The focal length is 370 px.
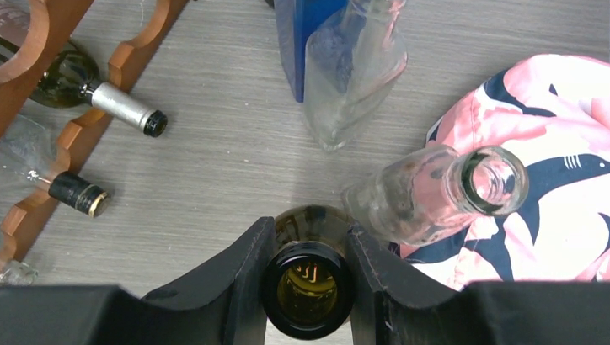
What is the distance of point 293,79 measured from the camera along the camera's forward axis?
1.191ft

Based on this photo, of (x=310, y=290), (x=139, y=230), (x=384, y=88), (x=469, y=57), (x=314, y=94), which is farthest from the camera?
(x=469, y=57)

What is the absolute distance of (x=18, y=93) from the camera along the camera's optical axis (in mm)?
282

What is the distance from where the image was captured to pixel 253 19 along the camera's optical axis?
0.427 meters

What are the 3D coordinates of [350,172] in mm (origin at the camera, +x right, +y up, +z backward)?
(51, 0, -404)

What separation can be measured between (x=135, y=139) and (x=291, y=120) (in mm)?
172

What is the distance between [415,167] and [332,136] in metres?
0.148

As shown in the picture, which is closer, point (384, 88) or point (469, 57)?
point (384, 88)

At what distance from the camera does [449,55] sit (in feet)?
1.396

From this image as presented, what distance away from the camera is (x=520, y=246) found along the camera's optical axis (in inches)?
11.14

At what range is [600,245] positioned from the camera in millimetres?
279

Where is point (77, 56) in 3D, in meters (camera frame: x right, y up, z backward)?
(-0.223, 0.113, -0.363)

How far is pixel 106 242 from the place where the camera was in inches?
15.33

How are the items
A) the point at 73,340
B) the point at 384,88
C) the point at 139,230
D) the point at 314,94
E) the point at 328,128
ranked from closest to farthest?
the point at 73,340 → the point at 384,88 → the point at 314,94 → the point at 328,128 → the point at 139,230

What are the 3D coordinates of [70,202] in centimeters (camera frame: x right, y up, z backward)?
(-22.6, -2.9, -35.4)

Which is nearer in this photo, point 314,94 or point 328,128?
point 314,94

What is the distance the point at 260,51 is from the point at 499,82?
25.8cm

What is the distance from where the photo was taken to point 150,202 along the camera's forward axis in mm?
396

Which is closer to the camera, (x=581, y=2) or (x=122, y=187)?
(x=122, y=187)

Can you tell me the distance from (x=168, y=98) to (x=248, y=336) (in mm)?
366

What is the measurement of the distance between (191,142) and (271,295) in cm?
32.0

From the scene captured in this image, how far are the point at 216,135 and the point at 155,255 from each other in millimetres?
144

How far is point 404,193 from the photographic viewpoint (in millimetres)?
204
